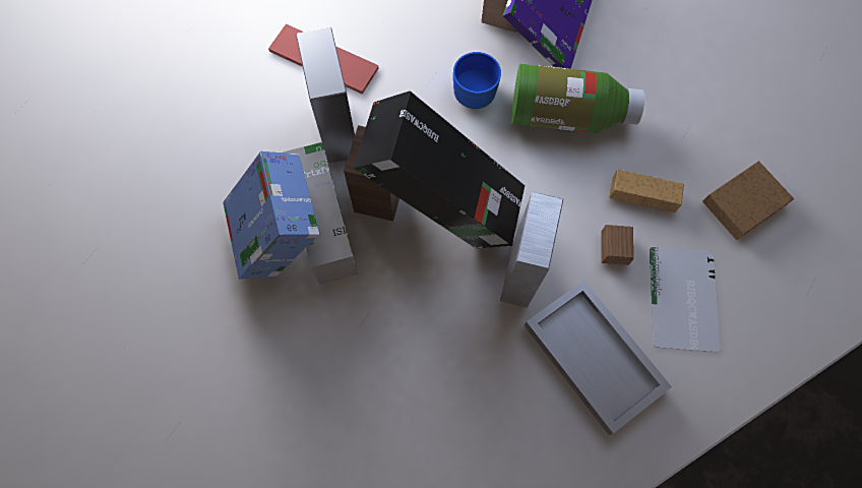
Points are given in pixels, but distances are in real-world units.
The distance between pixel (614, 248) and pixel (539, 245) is 12 cm.
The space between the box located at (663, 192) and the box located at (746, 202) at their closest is 2 cm.
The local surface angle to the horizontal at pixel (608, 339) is 1°.
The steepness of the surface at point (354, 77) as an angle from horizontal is 0°.
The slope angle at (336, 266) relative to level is 90°.
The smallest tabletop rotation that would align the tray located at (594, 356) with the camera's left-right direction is 54°.
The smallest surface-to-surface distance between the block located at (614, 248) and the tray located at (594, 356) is 3 cm.
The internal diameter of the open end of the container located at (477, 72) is 4 cm.
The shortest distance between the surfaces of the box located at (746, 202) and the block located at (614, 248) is 7 cm.
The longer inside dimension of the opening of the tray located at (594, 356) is 9 cm.
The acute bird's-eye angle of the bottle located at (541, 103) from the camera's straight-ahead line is 85°.
